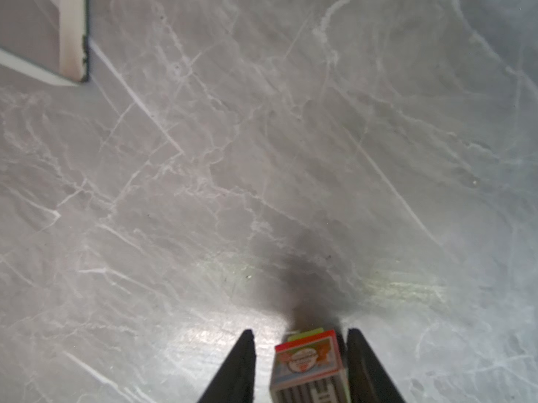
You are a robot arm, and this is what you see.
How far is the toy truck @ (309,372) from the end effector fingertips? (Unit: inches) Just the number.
0.4
